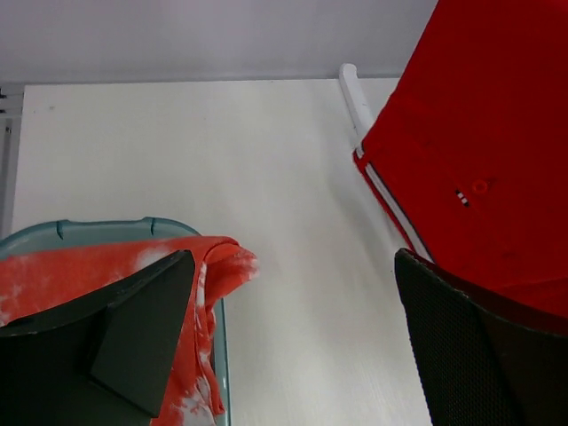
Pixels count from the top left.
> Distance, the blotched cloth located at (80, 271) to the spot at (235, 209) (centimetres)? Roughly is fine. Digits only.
23
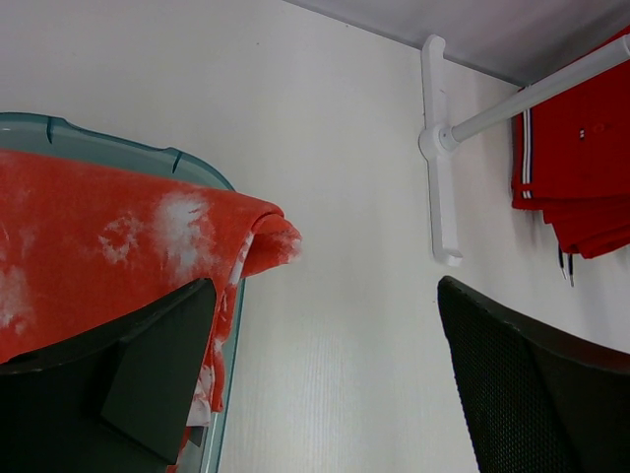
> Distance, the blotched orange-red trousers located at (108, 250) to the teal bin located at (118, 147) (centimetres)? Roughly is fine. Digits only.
11
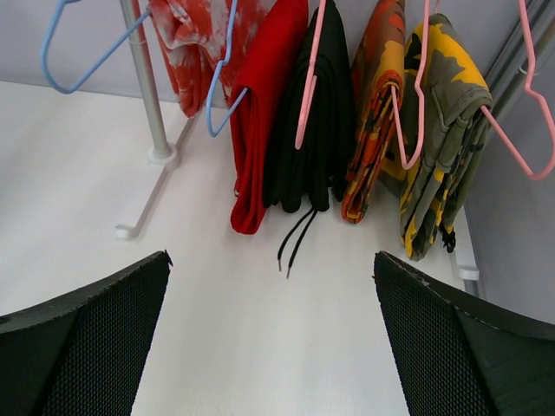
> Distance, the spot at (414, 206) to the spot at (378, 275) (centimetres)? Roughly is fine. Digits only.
34
